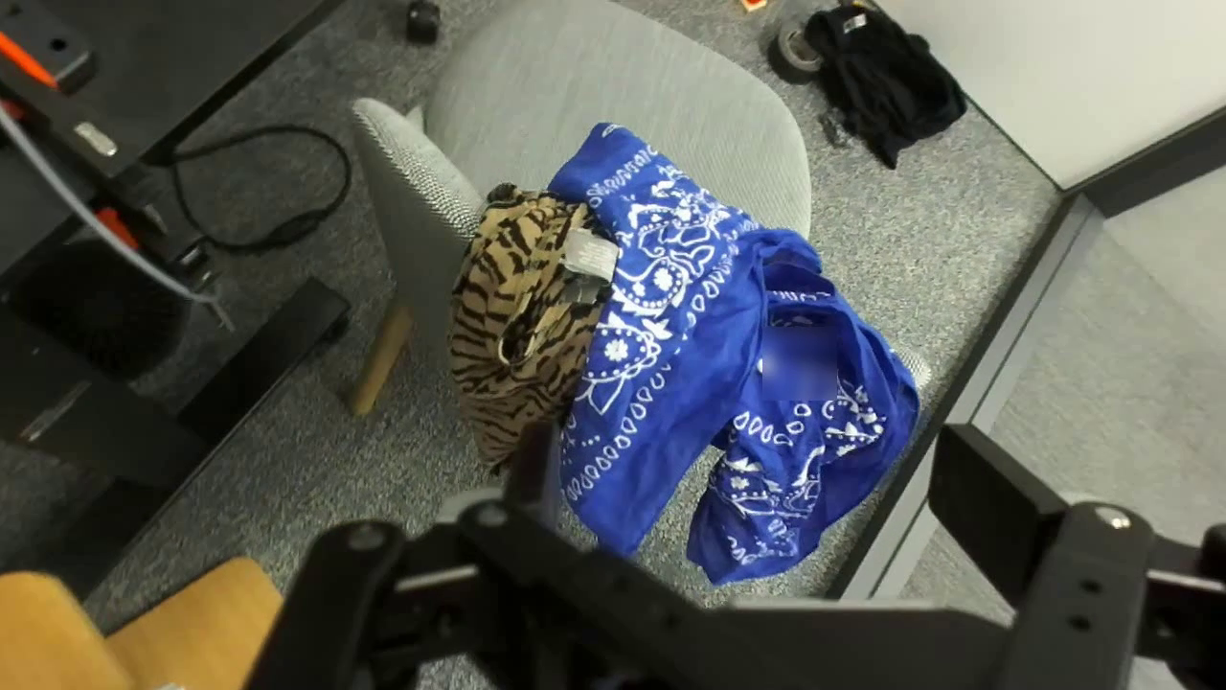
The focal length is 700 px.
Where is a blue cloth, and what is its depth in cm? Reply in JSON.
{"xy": [725, 298], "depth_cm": 35.7}
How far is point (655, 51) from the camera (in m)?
0.828
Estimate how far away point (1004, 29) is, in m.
1.504
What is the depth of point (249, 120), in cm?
115.6
